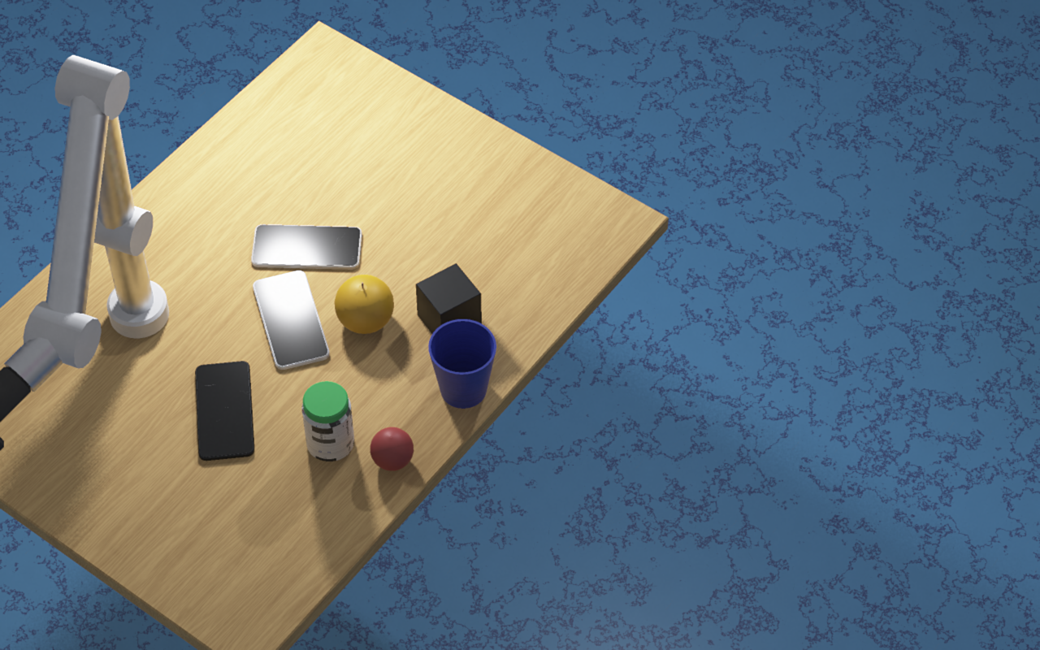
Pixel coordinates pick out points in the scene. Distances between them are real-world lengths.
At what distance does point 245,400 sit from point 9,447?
12.30 inches

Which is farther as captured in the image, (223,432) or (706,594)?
(706,594)

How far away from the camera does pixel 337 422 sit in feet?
8.85

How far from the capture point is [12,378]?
2.42 meters

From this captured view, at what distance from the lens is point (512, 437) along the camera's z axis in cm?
391.1

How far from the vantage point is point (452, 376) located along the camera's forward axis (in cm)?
273.9

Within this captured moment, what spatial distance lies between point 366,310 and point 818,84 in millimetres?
1868

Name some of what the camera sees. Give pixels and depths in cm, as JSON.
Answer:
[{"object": "cup", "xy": [462, 361], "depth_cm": 283.4}, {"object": "ball", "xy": [392, 448], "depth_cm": 271.6}]

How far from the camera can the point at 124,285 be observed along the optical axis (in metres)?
2.81

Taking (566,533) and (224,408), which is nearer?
(224,408)

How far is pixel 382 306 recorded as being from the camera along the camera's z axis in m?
2.84

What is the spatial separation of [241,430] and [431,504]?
3.535ft

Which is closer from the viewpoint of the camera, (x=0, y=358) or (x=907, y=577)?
(x=0, y=358)

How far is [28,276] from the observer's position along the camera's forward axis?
4.12m

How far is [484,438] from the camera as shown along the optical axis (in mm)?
3910

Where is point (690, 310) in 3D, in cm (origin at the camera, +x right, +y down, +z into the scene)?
(32.8, -2.7, 408.6)

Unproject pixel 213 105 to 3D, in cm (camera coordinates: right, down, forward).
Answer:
(-63.5, -45.5, 439.2)

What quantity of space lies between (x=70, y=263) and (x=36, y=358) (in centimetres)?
11.9
